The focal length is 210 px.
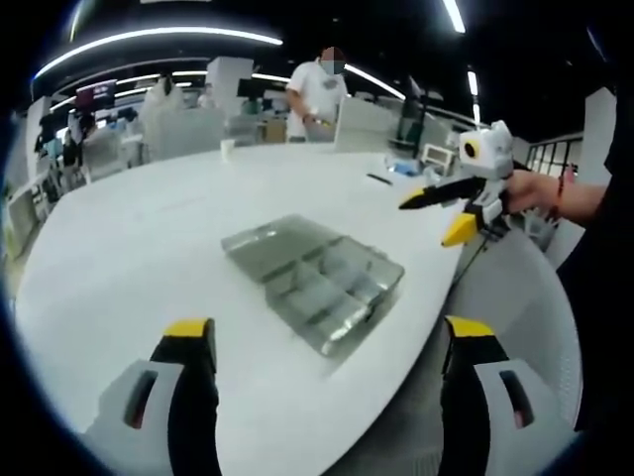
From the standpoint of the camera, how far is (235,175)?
2.168 feet

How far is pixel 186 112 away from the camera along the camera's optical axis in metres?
0.88

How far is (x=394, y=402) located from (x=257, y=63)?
577.0 centimetres

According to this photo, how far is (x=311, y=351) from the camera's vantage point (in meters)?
0.21

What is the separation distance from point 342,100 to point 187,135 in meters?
0.93

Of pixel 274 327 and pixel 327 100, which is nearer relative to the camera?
pixel 274 327

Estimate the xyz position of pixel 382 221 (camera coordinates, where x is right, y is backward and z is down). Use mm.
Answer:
(142, -512, -25)

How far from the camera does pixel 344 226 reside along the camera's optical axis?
46.2 centimetres

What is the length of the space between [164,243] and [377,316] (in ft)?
1.27

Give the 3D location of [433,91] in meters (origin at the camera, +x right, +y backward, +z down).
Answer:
(2.737, -3.980, -3.557)

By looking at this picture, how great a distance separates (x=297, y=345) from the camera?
0.704 feet

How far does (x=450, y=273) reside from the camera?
36.8 centimetres

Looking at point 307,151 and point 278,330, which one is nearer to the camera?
point 278,330

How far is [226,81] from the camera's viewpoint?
3599 mm

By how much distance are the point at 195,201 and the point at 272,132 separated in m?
4.07

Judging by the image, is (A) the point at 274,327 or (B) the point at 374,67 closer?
(A) the point at 274,327

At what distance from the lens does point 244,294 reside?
265 millimetres

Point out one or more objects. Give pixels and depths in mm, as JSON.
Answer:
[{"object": "white table", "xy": [148, 238], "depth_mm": 310}]
